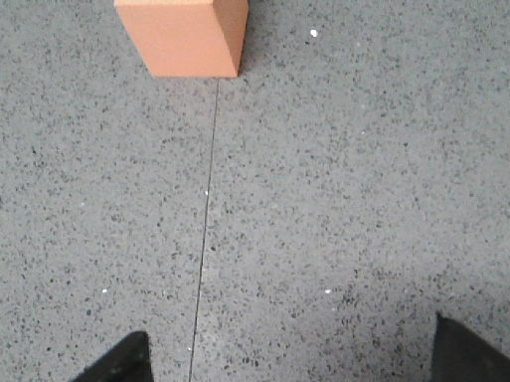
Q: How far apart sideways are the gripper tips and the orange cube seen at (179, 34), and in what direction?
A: Left by 6.8 cm.
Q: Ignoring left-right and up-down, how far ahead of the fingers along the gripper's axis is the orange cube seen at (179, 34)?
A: 22.6 cm.
